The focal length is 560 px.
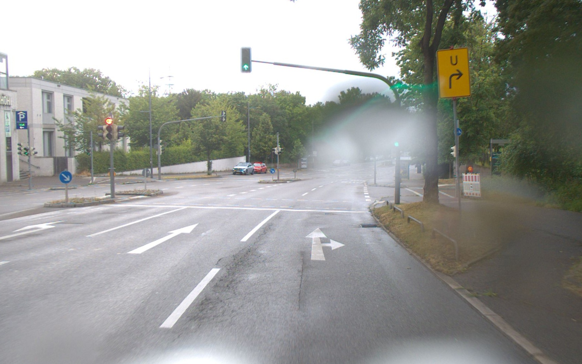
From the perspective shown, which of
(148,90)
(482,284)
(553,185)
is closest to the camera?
(482,284)

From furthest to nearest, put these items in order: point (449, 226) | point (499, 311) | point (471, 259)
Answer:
1. point (449, 226)
2. point (471, 259)
3. point (499, 311)

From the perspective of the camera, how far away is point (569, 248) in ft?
33.0

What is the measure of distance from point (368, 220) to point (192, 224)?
17.5ft

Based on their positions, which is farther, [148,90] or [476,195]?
[148,90]

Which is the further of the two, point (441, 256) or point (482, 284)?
point (441, 256)

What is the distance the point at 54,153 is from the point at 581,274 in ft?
183

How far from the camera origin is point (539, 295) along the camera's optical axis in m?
6.64

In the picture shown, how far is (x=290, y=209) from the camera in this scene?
20.6 meters

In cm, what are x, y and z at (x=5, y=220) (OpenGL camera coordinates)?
(-758, -97, -1505)

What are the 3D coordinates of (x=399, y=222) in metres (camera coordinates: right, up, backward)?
(2.79, -0.98, -14.25)

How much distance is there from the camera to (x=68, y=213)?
16.9 m

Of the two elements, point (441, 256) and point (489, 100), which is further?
point (489, 100)

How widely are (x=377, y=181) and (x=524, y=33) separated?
38.7 metres

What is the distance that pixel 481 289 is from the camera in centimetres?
723

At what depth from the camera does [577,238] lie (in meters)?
11.1

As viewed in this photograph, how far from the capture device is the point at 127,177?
2285 inches

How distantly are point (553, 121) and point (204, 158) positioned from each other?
198 ft

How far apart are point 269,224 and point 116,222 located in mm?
4033

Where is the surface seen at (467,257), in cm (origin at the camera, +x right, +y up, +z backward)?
(286, -117, -900)

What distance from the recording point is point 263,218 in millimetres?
16736

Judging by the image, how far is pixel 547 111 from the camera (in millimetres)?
22109

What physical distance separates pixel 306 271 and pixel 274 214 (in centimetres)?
962
